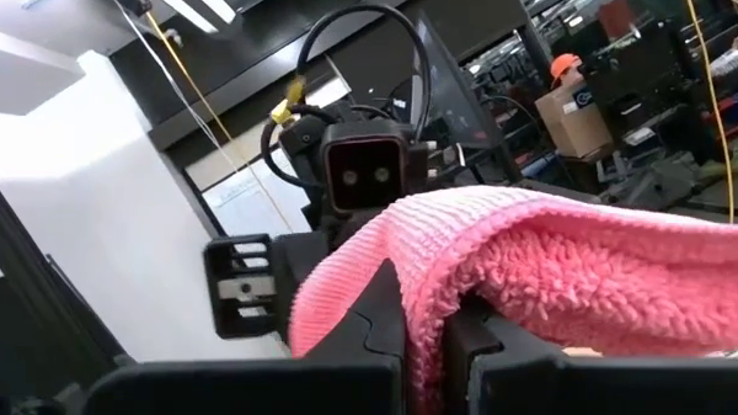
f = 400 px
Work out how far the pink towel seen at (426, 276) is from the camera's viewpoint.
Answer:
0.08 metres
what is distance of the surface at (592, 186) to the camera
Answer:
2.34 metres
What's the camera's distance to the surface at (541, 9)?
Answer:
3.10 metres
